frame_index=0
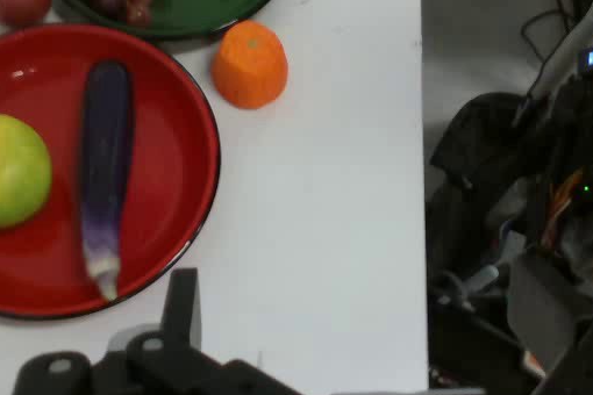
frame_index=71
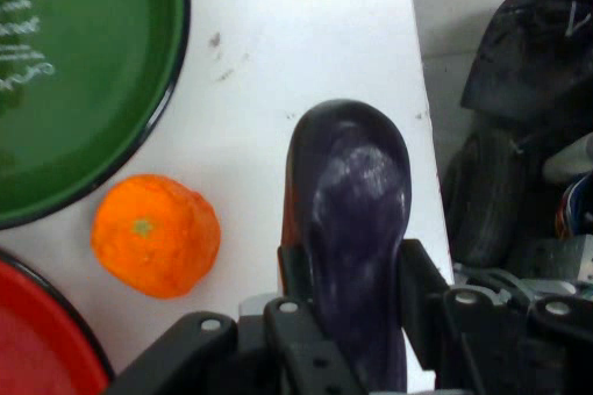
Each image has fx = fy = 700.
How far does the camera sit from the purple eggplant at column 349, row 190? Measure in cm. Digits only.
19.3
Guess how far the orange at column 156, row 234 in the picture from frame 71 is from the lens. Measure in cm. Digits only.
31.7
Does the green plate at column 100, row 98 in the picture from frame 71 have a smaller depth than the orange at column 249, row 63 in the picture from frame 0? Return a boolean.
True
